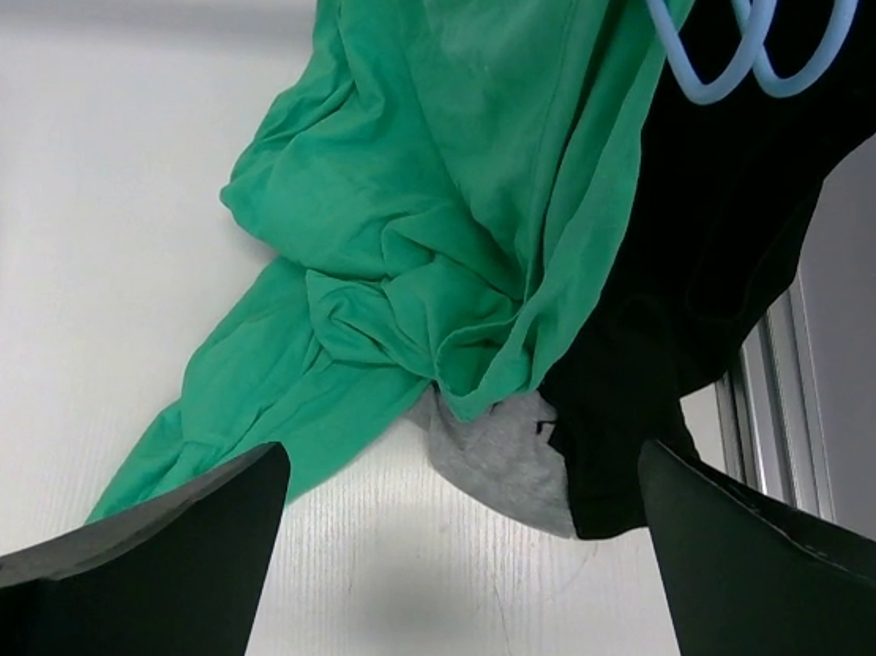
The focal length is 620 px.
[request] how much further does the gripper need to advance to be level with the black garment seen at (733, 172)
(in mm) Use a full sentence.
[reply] Measured along the approach axis, the fingertips are short of the black garment seen at (733, 172) by 184 millimetres.
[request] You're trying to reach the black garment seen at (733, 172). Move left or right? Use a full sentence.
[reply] From the hand's current position, the black garment seen at (733, 172) is to the right.
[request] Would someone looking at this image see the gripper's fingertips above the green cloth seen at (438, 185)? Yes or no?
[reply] No.
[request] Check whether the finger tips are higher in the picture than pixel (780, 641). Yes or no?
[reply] Yes.
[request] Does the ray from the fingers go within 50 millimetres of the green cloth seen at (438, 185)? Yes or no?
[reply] no
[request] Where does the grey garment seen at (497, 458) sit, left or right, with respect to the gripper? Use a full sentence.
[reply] To center on the grey garment seen at (497, 458), the arm must translate right.
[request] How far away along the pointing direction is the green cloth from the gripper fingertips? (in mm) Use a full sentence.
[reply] The fingertips would come level with the green cloth after a forward move of 267 millimetres.
